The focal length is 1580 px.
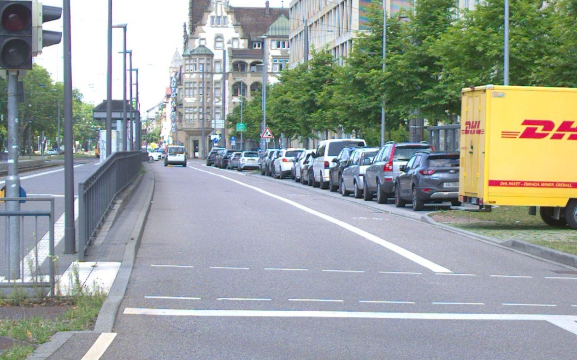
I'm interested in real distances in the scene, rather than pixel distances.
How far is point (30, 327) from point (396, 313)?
3070 mm

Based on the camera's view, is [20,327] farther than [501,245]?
No

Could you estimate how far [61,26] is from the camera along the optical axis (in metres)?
17.1

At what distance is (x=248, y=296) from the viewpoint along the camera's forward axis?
13979 millimetres

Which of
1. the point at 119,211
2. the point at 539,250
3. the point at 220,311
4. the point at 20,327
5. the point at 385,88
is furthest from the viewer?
the point at 385,88

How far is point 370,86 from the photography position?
2911 inches

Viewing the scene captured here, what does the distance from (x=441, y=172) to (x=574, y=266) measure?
67.2 ft

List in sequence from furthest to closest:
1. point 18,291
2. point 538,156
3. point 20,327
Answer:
point 538,156 > point 18,291 > point 20,327

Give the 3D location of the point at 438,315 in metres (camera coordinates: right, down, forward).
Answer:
(1.22, 1.10, 12.84)

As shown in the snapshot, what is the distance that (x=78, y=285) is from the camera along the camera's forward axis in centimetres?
1511

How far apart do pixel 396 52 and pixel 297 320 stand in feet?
174

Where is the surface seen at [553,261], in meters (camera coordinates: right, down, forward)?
(3.30, 1.01, 19.61)

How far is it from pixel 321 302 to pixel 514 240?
9.95 metres

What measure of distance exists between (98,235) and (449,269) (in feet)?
16.0

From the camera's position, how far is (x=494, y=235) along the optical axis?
78.8 feet

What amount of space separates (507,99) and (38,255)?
14.4 metres

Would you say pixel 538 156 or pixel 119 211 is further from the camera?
pixel 538 156

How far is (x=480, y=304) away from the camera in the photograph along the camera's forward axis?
13.7 metres

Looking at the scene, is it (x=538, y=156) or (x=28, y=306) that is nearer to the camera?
(x=28, y=306)

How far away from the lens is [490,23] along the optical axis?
157 ft

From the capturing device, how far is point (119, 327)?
1168 cm

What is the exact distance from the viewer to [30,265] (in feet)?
55.5

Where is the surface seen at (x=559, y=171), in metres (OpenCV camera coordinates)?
(5.29, -0.15, 30.66)
